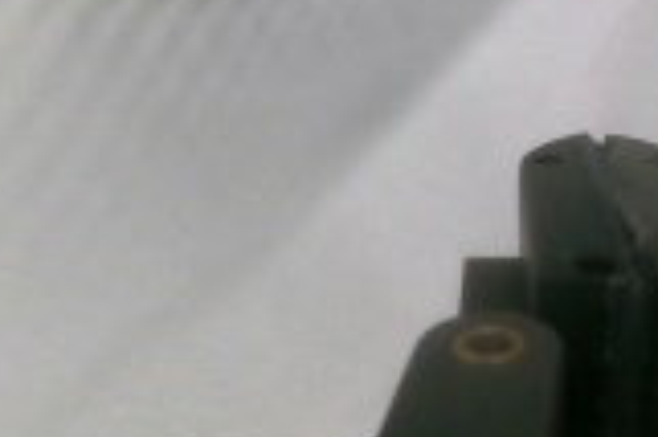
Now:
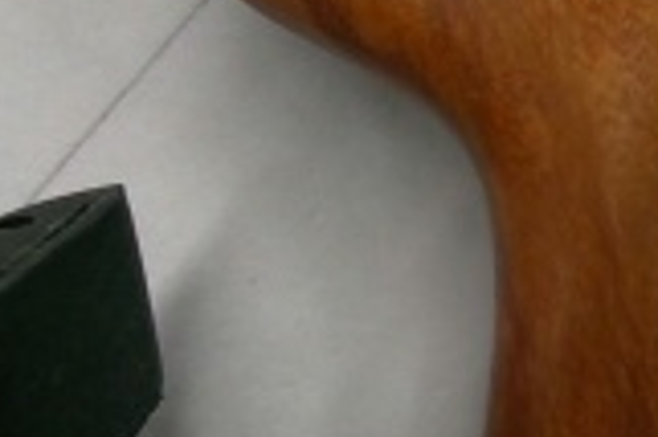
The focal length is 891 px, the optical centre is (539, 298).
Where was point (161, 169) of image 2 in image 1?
out of view
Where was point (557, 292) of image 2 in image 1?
moved
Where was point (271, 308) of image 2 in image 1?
out of view
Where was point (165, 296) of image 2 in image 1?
out of view
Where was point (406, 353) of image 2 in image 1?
out of view
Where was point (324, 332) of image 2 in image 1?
out of view
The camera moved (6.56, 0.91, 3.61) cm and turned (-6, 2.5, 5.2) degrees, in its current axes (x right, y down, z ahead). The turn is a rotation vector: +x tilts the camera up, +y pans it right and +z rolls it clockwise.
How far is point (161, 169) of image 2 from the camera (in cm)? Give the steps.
In image 1: out of view, so can't triangulate
Estimated depth ~ 10.5 cm
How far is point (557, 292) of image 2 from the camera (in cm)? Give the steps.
In image 1: it moved, so can't triangulate
Estimated depth ~ 7.0 cm
